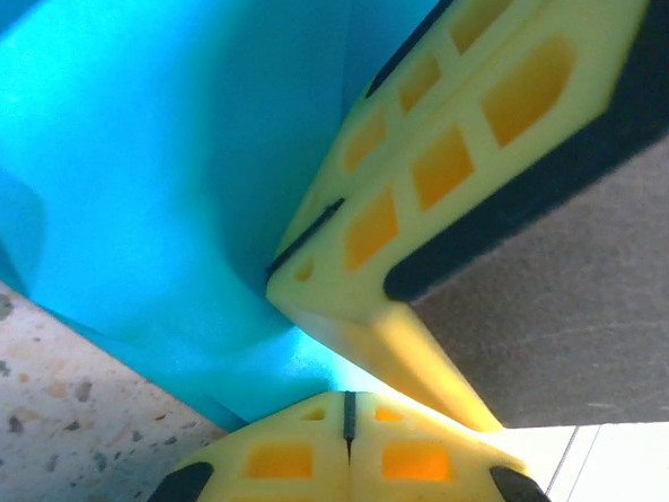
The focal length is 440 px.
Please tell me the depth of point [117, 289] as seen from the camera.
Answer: 2.5 in
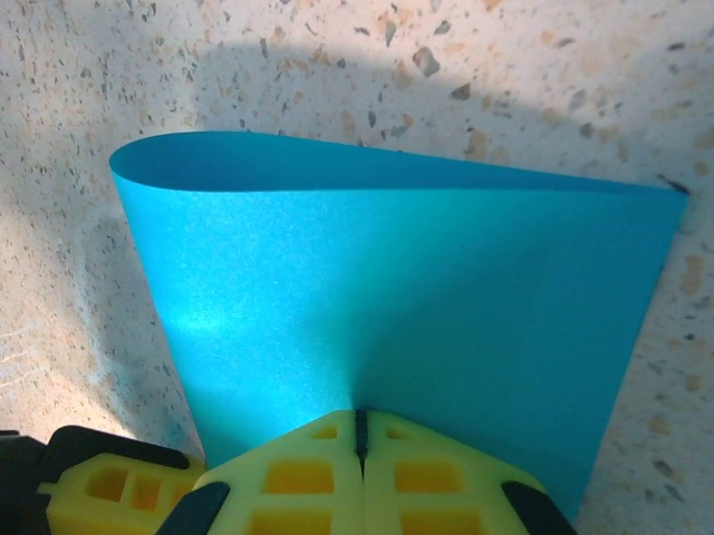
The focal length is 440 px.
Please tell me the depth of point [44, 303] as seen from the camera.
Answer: 7.8 in
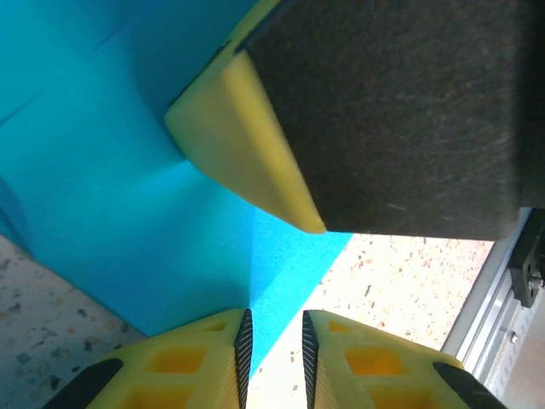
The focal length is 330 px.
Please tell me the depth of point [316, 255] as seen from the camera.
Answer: 4.6 in
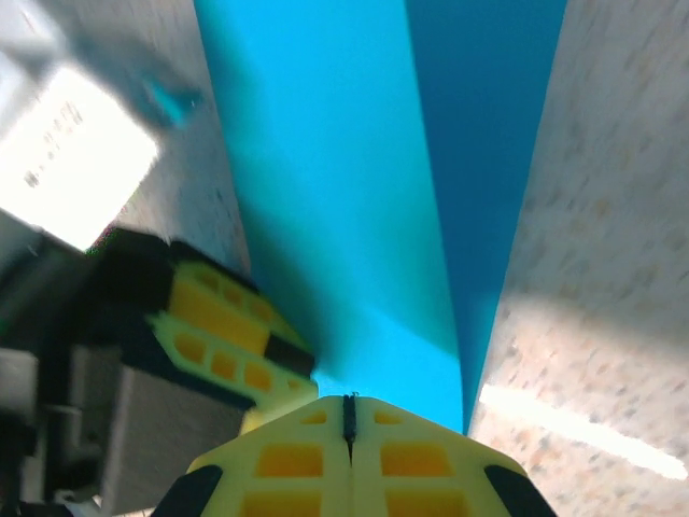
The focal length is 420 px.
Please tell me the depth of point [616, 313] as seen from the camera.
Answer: 4.1 in
